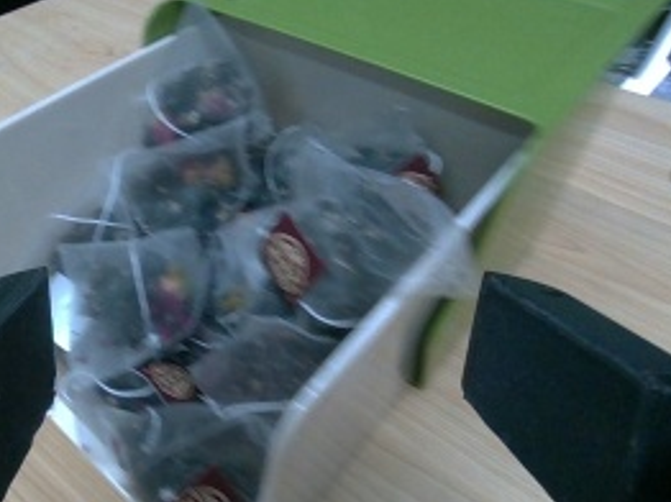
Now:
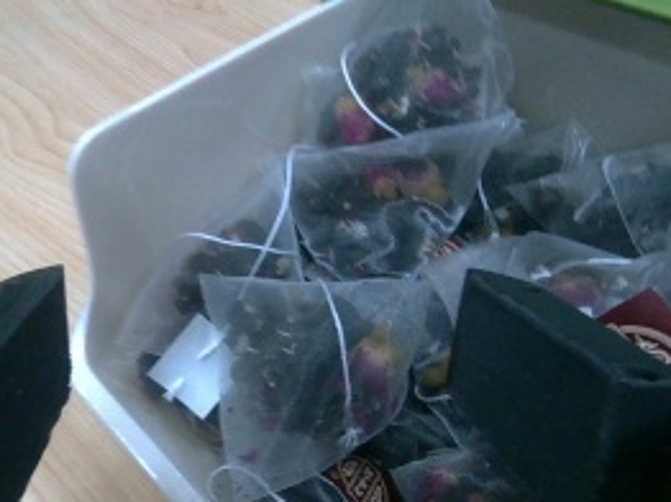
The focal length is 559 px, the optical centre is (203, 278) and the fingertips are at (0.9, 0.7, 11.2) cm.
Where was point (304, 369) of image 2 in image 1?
[123, 299]
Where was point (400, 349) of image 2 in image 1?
[189, 280]
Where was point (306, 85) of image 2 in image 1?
[133, 108]
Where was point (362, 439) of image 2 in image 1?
[163, 342]
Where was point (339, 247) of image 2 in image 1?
[160, 219]
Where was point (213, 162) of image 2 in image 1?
[70, 165]
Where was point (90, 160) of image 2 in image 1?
out of view
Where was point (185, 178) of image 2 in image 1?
[48, 176]
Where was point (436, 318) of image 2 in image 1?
[224, 261]
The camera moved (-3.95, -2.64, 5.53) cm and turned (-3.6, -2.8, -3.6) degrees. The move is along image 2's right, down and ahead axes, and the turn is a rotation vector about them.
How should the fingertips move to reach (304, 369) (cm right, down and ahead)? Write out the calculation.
Match in image 1: (123, 299)
Lens distortion: small
With the camera's turn undone = (123, 299) rotated by (3.6, 2.8, 3.6) degrees = (151, 260)
Disparity in x = 151 - 304 = -153 px
Pixels from centre = 151 - 203 = -52 px
Depth = (focal length * move right - pixels from centre * move ahead) / disparity = (559 * (-3.95) - (-52) * 5.53) / (-153) = (-2208.05 - (-287.56)) / (-153) = -1920.49 / (-153) = 12.6 cm
Right of the camera = (x - centre x) * depth / focal length = (304 - 203) * 12.6 / 559 = 2.3 cm
Down from the camera = (y - centre y) * depth / focal length = (369 - 278) * 12.6 / 559 = 2.1 cm
Offset = (right, down, depth) - fingertips = (2.3, 2.1, 12.6) - (0.9, 0.7, 11.2) = (1.4, 1.4, 1.4) cm
Would the fingertips close on that exact spot? maybe
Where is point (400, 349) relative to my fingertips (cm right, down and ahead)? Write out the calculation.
Match in image 1: (189, 280)
Lens distortion: small
With the camera's turn undone = (189, 280) rotated by (3.6, 2.8, 3.6) degrees = (217, 245)
Disparity in x = 217 - 400 = -183 px
Pixels from centre = 217 - 203 = 14 px
Depth = (focal length * move right - pixels from centre * move ahead) / disparity = (559 * (-3.95) - 14 * 5.53) / (-183) = (-2208.05 - 77.42) / (-183) = -2285.47 / (-183) = 12.5 cm
Right of the camera = (x - centre x) * depth / focal length = (400 - 203) * 12.5 / 559 = 4.4 cm
Down from the camera = (y - centre y) * depth / focal length = (349 - 278) * 12.5 / 559 = 1.6 cm
Offset = (right, down, depth) - fingertips = (4.4, 1.6, 12.5) - (0.9, 0.7, 11.2) = (3.5, 0.9, 1.3) cm
Would the fingertips close on that exact spot? maybe
